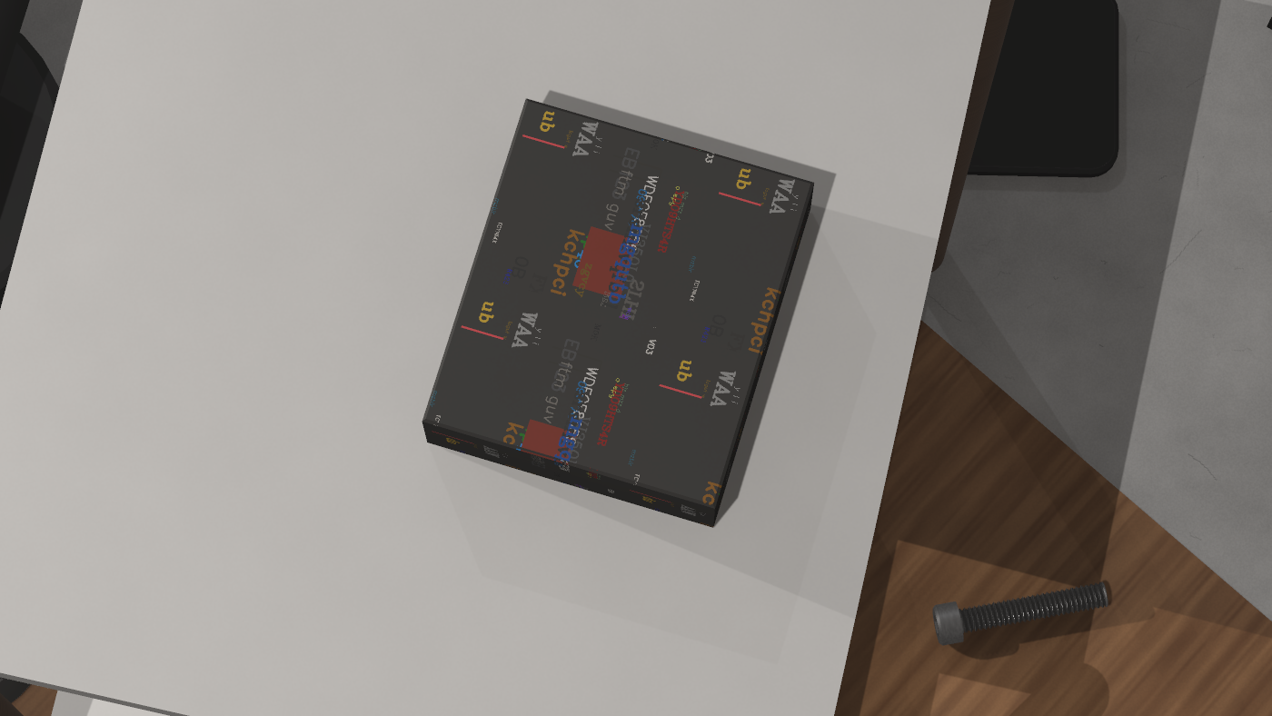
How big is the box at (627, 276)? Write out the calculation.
Real size ≈ 9.4 cm
Edge pixels: (565, 482), (669, 140)
Size in pixels = √((669 − 565)² + (482 − 140)²) = 357 px
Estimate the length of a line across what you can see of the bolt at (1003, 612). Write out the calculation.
Real size ≈ 6.6 cm
Edge pixels: (935, 625), (1106, 593)
Size in pixels = √((1106 − 935)² + (625 − 593)²) = 174 px
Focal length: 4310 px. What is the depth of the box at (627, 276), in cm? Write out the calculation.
Distance from the camera = focal length × real size / size in pixels = 4310 × 9.4 / 357 = 113.5 cm
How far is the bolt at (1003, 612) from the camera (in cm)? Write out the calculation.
Distance from the camera = focal length × real size / size in pixels = 4310 × 6.6 / 174 = 163.5 cm
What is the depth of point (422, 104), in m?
1.16
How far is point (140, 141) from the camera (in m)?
1.16
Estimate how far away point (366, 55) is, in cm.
116.4
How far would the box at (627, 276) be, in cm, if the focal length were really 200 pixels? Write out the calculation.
Distance from the camera = focal length × real size / size in pixels = 200 × 9.4 / 357 = 5.3 cm
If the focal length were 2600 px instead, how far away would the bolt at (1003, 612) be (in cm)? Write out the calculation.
Distance from the camera = focal length × real size / size in pixels = 2600 × 6.6 / 174 = 98.6 cm
